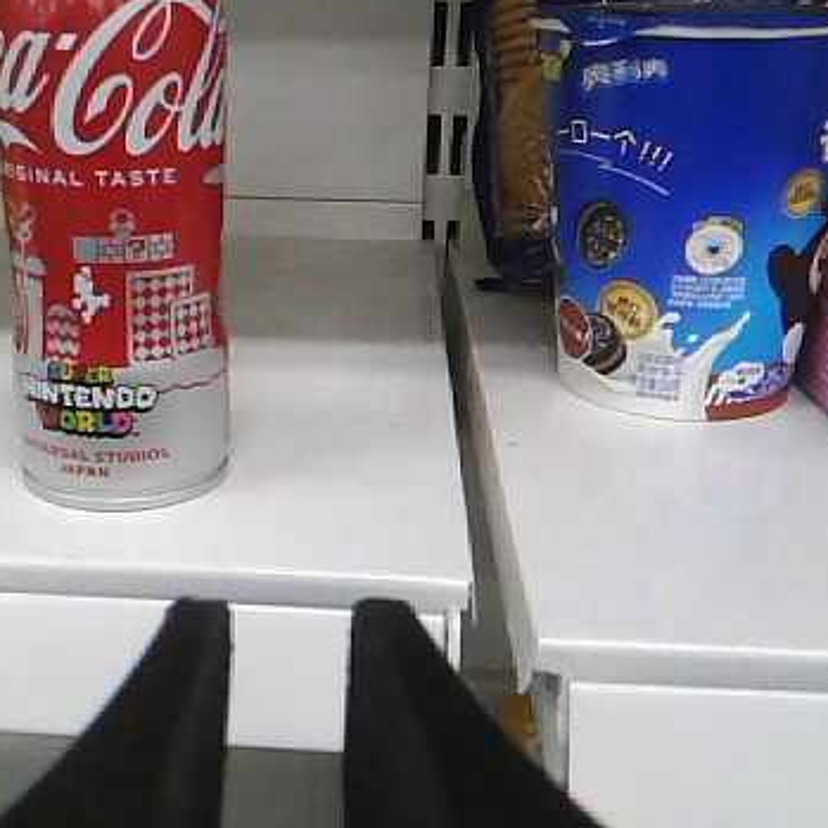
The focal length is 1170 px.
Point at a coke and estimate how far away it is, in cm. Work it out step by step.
Position in the image: (107, 27)
Endpoints: (0, 184), (223, 182)
Size in the image = sqrt((223 - 0)^2 + (184 - 182)^2) = 223 px
Physical size: about 4.8 cm
Distance from the camera = focal length * physical size / size in the image = 1170 * 4.8 / 223 = 25.2 cm
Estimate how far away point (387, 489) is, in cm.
28.6
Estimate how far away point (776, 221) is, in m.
0.303
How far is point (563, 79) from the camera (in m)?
0.317
